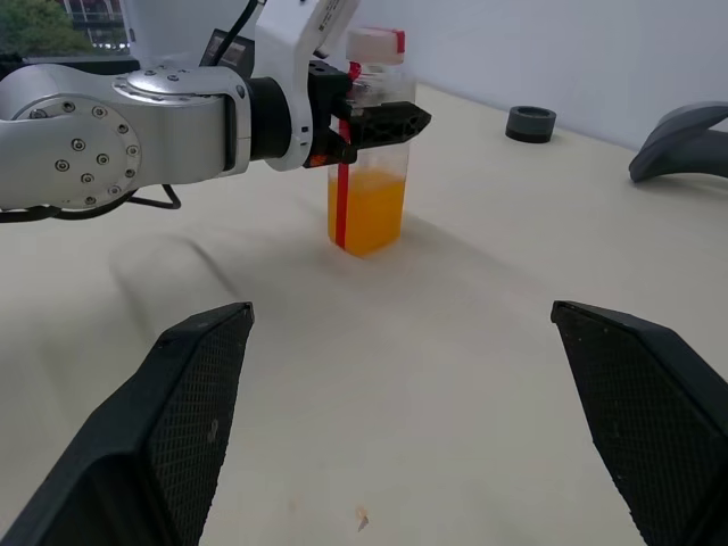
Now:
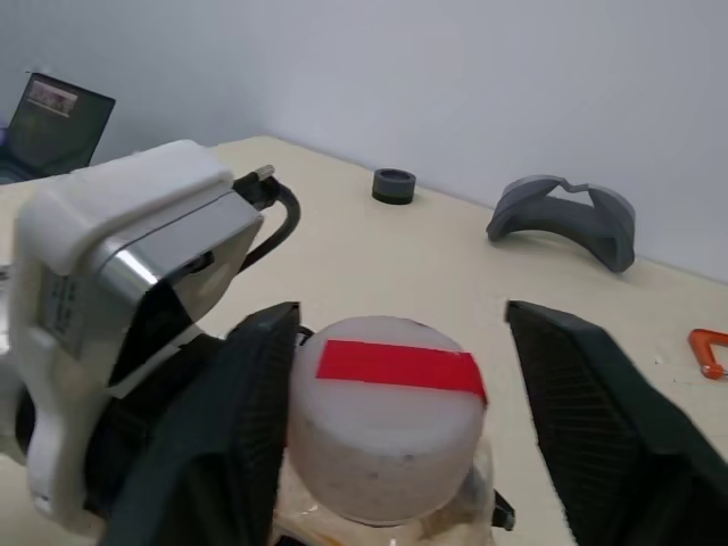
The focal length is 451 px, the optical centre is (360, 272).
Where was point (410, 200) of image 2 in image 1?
[547, 139]
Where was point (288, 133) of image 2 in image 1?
[430, 77]
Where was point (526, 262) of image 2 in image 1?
[673, 205]
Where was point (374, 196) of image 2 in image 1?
[509, 134]
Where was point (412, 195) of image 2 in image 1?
[550, 133]
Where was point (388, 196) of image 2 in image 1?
[523, 133]
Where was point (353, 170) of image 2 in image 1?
[491, 112]
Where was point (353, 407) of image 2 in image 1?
moved
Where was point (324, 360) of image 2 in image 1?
moved
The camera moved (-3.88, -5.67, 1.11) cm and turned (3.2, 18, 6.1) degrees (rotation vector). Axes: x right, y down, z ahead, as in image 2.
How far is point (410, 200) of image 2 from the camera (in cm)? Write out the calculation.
Same point in image 1: (547, 139)
Lens distortion: small
With the camera's turn undone = (547, 139) rotated by (-3.2, -18, -6.1) degrees = (382, 164)
Parallax in y = 164 - 200 = -36 px
Pixels from centre = 164 - 272 = -108 px
Depth = (focal length · move down - pixels from centre · move ahead) / parallax = (451 · (-5.67) - (-108) · 1.11) / (-36) = (-2557.17 - (-119.88)) / (-36) = -2437.29 / (-36) = 67.7 cm
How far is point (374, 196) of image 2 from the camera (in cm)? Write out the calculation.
Same point in image 1: (509, 134)
Lens distortion: small
With the camera's turn undone = (509, 134) rotated by (-3.2, -18, -6.1) degrees = (348, 160)
Parallax in y = 160 - 196 = -36 px
Pixels from centre = 160 - 272 = -112 px
Depth = (focal length · move down - pixels from centre · move ahead) / parallax = (451 · (-5.67) - (-112) · 1.11) / (-36) = (-2557.17 - (-124.32)) / (-36) = -2432.85 / (-36) = 67.6 cm
